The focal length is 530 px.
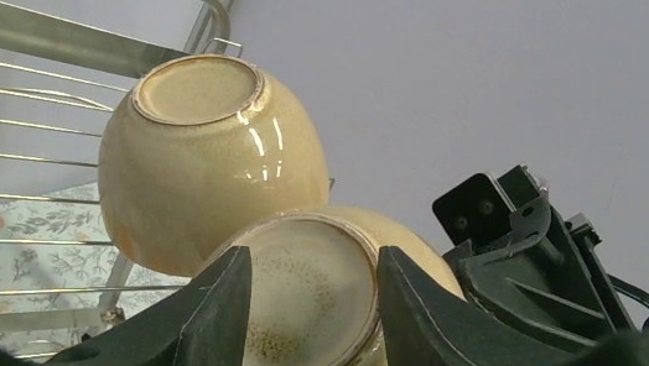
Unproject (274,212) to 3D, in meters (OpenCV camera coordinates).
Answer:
(-0.021, 0.012, 0.227)

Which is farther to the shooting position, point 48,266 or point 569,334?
point 48,266

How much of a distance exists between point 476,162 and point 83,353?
58.2 centimetres

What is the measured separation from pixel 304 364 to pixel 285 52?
60.3 cm

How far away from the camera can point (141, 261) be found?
23.6 centimetres

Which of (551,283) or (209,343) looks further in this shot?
(551,283)

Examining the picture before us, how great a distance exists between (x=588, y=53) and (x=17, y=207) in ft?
2.276

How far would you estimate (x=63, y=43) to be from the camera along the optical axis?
1.122 feet

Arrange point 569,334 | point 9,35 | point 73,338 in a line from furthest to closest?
point 73,338 > point 9,35 > point 569,334

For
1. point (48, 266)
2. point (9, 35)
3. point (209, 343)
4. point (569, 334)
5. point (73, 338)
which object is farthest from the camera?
point (48, 266)

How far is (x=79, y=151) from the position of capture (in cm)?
74.0

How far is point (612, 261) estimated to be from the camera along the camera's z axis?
565 millimetres

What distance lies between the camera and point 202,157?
0.214 meters

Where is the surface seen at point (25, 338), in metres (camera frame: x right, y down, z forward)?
(-0.310, 0.161, 0.547)

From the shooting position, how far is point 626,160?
53.8 cm

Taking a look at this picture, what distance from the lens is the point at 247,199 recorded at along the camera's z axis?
220mm

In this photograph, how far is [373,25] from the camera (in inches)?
25.28

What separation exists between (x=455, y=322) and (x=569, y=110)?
532 millimetres

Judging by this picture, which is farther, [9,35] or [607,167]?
[607,167]

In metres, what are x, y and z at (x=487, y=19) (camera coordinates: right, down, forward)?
(0.177, -0.179, 0.579)

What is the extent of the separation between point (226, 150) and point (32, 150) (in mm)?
562

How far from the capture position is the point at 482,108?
60.1 centimetres

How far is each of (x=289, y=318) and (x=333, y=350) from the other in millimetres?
16
